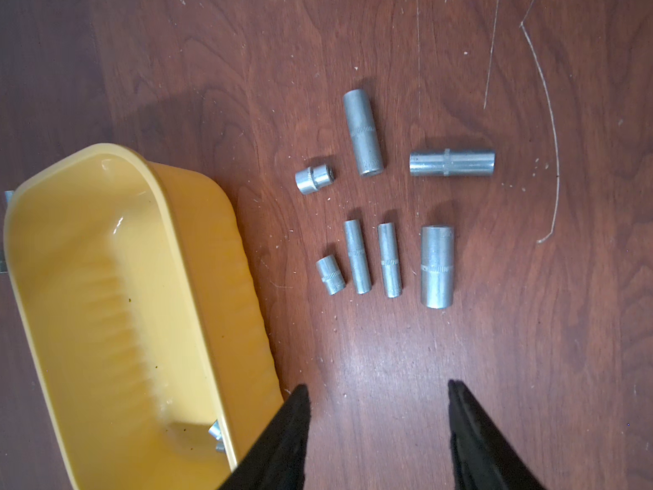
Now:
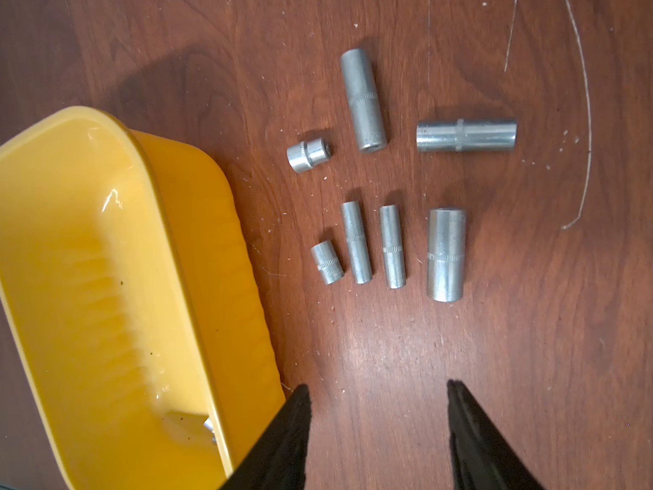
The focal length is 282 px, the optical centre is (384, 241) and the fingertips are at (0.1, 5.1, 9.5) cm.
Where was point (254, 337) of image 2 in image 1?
[255, 345]
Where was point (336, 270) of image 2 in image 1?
[338, 282]
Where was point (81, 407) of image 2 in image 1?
[90, 419]
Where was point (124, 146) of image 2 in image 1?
[144, 176]
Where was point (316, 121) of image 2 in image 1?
[321, 149]
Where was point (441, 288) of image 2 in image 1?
[434, 296]
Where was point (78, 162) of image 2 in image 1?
[95, 190]
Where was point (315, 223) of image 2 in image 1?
[319, 239]
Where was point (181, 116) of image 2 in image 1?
[197, 143]
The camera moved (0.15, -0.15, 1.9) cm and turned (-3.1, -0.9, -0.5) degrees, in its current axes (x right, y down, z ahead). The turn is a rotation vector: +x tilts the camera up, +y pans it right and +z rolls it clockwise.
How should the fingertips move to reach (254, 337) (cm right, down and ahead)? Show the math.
Match in image 1: (255, 345)
Lens distortion: small
Corrected for the turn = (255, 345) rotated by (3.1, 0.9, 0.5) degrees = (262, 326)
Disparity in y = 326 - 337 = -11 px
Pixels from centre = 326 - 241 = 85 px
Depth = (focal length * move down - pixels from centre * move ahead) / disparity = (282 * (-0.15) - 85 * 1.9) / (-11) = (-42.3 - 161.5) / (-11) = -203.8 / (-11) = 18.5 cm
Right of the camera ≈ -8.6 cm
Down from the camera ≈ 5.8 cm
Offset = (right, down, depth) - fingertips = (-8.6, 5.8, 18.5) - (0.1, 5.1, 9.5) = (-8.7, 0.7, 9.0) cm
Between the fingers? no
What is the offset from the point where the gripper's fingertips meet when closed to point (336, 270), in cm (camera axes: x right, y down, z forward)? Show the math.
Match in image 1: (338, 282)
Lens distortion: small
Corrected for the turn = (338, 282) rotated by (3.1, 0.9, 0.5) degrees = (343, 266)
Disparity in x = 343 - 336 = 7 px, too small to triangulate
Depth ≈ 17.4 cm
Right of the camera ≈ -3.0 cm
Down from the camera ≈ 1.6 cm
Offset = (right, down, depth) - fingertips = (-3.0, 1.6, 17.4) - (0.1, 5.1, 9.5) = (-3.1, -3.5, 7.9) cm
Between the fingers? no
